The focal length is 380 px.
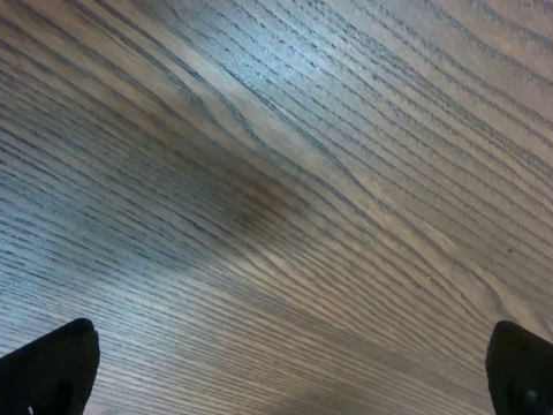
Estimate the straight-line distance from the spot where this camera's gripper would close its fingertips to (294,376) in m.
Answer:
0.129

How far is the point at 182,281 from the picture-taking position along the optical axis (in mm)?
166

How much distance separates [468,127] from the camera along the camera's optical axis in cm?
17.2

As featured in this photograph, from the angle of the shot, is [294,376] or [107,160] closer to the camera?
[107,160]

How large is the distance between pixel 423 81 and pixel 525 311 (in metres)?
0.183

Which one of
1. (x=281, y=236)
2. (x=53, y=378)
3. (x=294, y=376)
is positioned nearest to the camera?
(x=53, y=378)

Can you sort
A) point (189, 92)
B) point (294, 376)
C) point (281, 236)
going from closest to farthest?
point (189, 92) → point (281, 236) → point (294, 376)

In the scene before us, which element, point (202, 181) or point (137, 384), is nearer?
point (202, 181)

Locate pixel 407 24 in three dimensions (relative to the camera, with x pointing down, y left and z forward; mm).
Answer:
(-72, -52, 146)

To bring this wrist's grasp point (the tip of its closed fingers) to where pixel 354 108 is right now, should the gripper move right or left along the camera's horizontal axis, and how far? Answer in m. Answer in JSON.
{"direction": "right", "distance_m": 0.031}

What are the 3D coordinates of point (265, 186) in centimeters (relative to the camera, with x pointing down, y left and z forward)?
(-0.9, 0.4, 15.8)

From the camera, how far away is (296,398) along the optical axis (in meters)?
0.217

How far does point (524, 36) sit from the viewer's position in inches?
6.34

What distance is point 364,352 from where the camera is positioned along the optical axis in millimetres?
216

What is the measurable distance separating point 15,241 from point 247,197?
0.088 metres

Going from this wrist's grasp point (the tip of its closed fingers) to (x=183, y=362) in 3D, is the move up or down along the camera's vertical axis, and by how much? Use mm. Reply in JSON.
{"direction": "down", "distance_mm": 42}

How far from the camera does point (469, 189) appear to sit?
0.187 meters

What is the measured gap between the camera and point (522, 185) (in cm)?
19.6

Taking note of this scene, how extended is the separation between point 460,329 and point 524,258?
0.058m

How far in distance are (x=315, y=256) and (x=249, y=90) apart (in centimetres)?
8.2

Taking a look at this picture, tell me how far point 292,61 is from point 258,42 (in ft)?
0.047

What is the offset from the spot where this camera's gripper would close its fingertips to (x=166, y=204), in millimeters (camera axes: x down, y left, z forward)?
(-35, 46, 55)

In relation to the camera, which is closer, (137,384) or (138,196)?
(138,196)

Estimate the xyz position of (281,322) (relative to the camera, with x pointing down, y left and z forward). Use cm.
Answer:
(5.8, -0.3, 19.0)

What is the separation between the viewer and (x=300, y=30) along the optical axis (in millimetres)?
137

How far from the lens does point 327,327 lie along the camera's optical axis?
0.200 metres
